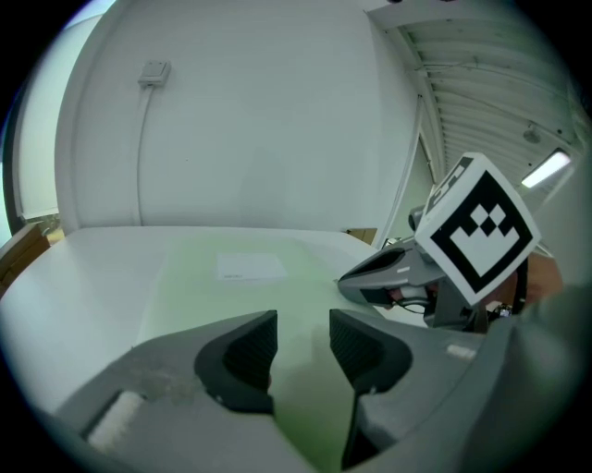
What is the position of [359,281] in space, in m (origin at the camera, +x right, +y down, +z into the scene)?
(0.065, 0.045, 0.143)

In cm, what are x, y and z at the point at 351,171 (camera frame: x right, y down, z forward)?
(30.8, -42.6, 77.0)

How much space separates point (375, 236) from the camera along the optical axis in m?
1.374

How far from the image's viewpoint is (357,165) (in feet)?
2.552

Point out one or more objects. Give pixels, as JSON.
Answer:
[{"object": "green cover", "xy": [240, 297]}, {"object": "outlet", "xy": [153, 70]}]

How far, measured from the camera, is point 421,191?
7.886 ft

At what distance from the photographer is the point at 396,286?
3.97 inches

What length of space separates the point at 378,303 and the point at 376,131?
1.101 m

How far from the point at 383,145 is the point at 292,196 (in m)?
0.866

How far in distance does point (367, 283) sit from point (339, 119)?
2.615 feet

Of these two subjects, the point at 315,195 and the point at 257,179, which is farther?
the point at 315,195

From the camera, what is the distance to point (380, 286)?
0.113m

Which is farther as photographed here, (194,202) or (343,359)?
(194,202)

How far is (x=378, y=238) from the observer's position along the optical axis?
150.5 centimetres

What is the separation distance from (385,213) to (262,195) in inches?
51.14

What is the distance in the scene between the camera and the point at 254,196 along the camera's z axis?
527 mm

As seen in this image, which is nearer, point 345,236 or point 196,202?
point 196,202

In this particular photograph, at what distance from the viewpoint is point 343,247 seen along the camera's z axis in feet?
1.665
